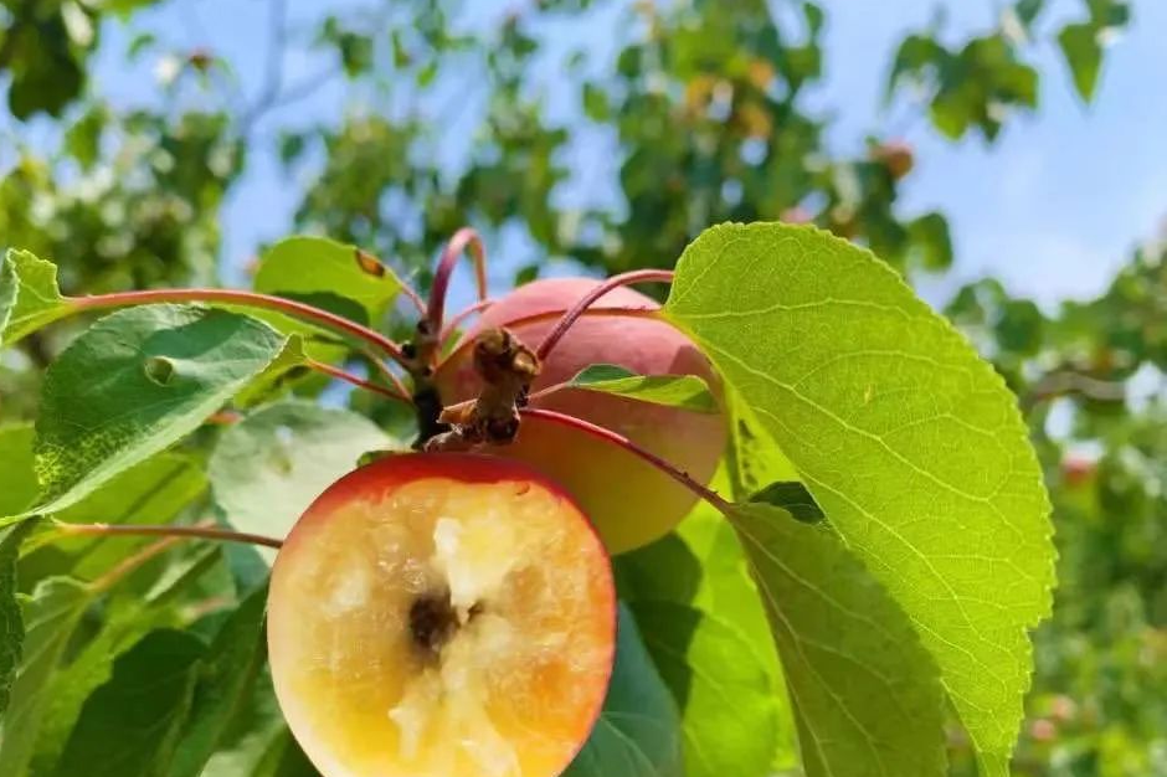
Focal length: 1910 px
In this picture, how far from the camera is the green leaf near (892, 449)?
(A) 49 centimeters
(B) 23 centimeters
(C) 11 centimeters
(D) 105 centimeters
B
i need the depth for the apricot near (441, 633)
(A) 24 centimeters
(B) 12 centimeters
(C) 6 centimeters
A
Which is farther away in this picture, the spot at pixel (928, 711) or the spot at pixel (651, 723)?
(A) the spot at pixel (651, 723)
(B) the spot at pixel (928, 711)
A
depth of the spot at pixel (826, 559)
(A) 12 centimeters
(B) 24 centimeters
B
